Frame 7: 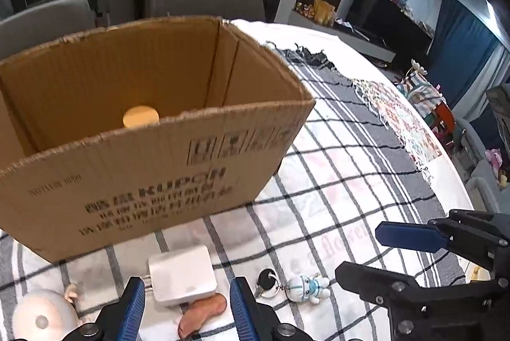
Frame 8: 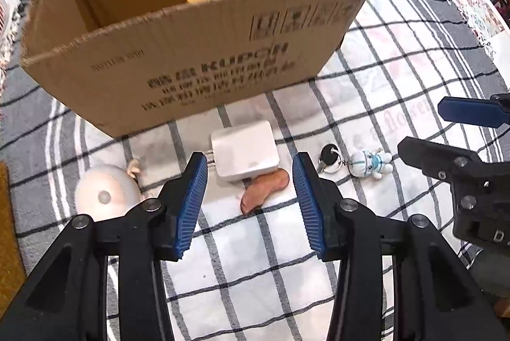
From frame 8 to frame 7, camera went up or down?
up
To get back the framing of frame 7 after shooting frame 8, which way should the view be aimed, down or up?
up
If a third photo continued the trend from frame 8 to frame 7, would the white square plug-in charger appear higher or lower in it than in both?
lower
